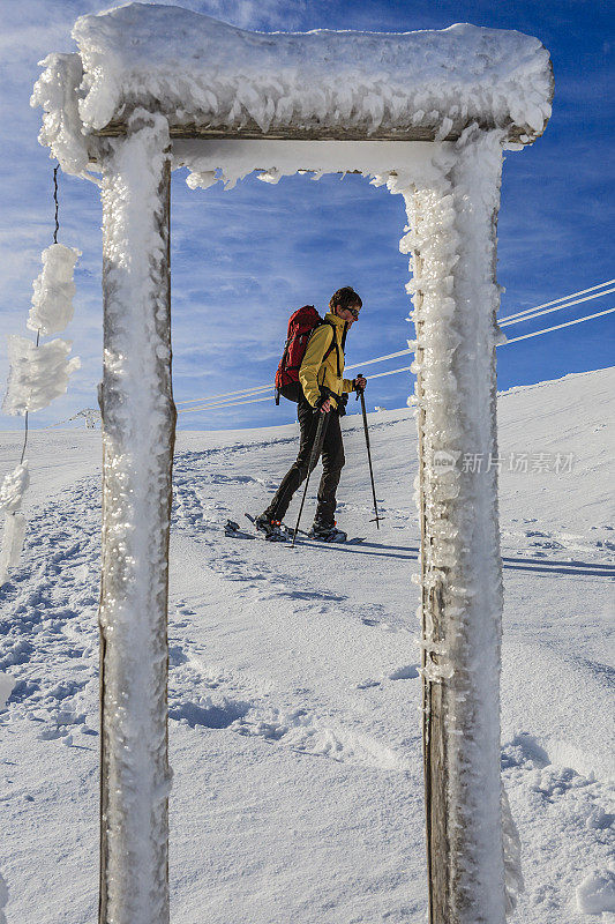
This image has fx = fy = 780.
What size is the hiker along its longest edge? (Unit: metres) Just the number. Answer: 1.57
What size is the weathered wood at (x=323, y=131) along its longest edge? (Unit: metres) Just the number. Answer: 1.09
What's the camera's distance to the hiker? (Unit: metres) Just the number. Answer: 4.92
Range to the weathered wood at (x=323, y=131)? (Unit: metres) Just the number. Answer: 1.90
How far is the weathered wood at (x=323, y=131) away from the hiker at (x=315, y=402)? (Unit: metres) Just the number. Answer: 3.05
